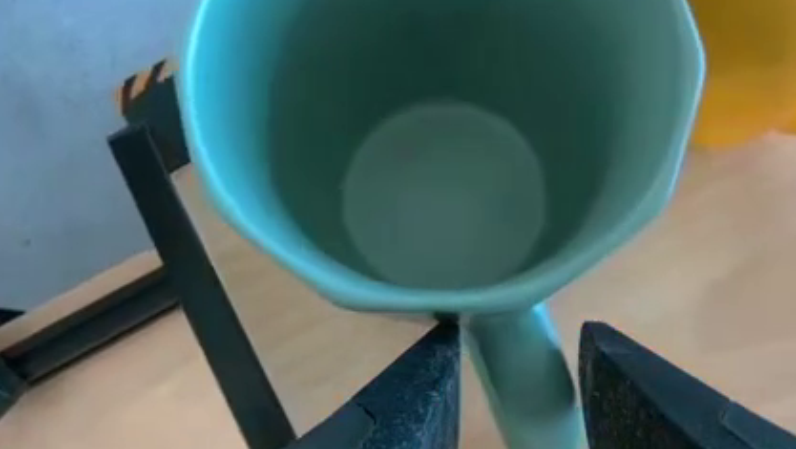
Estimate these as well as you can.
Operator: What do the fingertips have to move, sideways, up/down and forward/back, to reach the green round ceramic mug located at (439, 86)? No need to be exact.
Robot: Left by 2 centimetres, up by 4 centimetres and forward by 6 centimetres.
